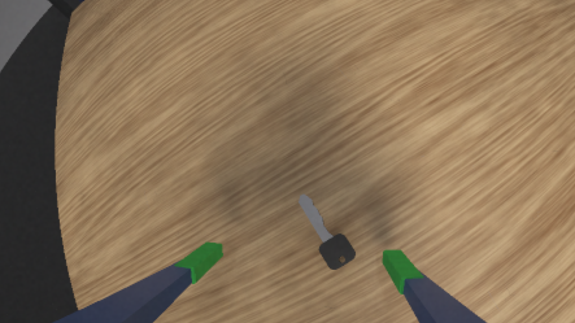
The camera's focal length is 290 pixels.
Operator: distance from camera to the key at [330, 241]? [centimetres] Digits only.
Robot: 17.3
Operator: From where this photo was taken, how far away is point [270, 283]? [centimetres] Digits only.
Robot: 17.9
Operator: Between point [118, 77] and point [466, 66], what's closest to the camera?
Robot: point [466, 66]
